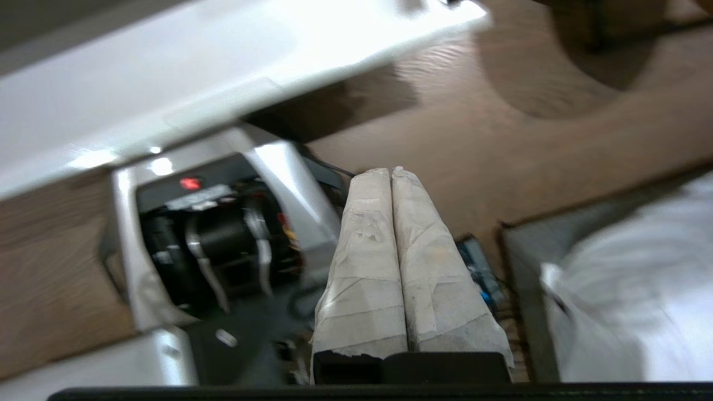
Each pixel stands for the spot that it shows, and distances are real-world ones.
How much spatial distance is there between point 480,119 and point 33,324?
1.425 metres

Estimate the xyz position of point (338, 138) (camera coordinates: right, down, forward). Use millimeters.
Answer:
(-56, -166, 932)

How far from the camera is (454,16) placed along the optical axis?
352mm

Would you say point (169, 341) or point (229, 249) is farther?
point (229, 249)

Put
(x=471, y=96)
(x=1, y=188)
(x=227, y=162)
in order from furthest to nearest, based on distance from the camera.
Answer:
(x=471, y=96)
(x=227, y=162)
(x=1, y=188)

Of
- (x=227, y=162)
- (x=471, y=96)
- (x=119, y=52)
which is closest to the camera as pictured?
(x=119, y=52)

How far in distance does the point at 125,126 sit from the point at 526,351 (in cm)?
116.8

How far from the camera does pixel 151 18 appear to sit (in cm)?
51.4

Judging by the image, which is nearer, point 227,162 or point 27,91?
point 27,91

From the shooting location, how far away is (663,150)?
3.059 feet

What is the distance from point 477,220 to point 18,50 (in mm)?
1000

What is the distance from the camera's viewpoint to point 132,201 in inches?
28.79

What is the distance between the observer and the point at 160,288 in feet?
2.579

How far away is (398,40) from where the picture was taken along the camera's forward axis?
0.355m

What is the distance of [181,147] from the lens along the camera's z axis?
0.705 meters

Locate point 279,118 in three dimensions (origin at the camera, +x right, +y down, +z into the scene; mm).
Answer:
(-205, -216, 916)

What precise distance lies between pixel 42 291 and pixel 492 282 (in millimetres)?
1314

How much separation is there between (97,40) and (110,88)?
0.219 ft

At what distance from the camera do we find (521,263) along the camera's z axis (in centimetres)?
83.5

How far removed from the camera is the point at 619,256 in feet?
2.102

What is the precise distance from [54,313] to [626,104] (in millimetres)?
1701

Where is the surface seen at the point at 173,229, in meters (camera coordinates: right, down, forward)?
(-0.415, 0.058, 0.796)

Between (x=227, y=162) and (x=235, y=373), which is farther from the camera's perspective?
(x=227, y=162)
